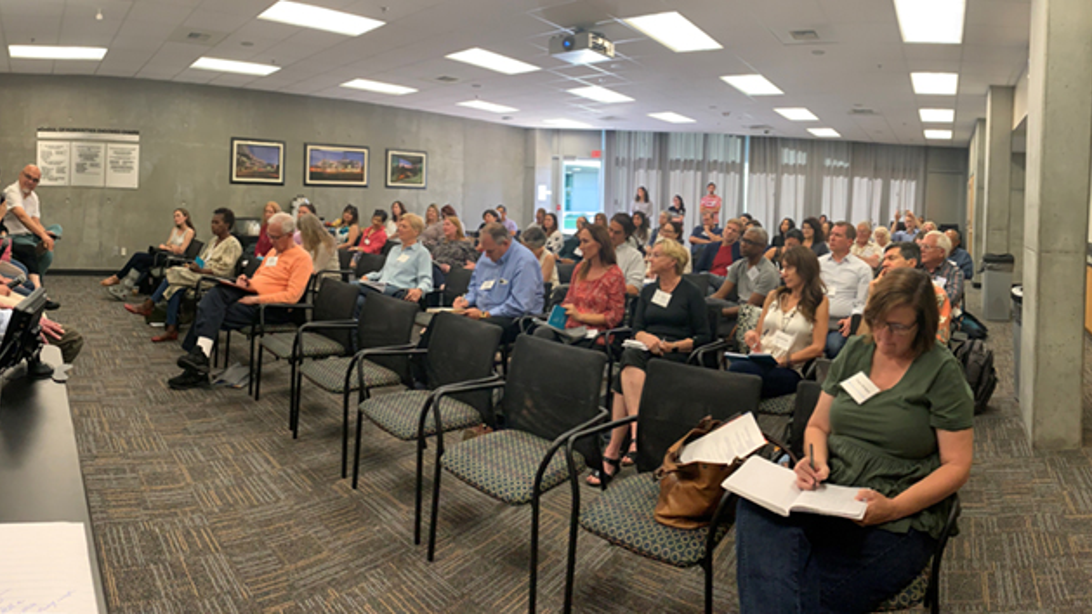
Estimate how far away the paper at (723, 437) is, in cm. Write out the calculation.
Edge pixels: (679, 463), (756, 421)
Actual span ≈ 25.3 cm
Apparent span = √((756 − 679)² + (463 − 421)²) = 88 px
Focal length ≈ 770 px
Depth = focal length × actual span ÷ apparent span = 770 × 25.3 ÷ 88 = 221.4 cm
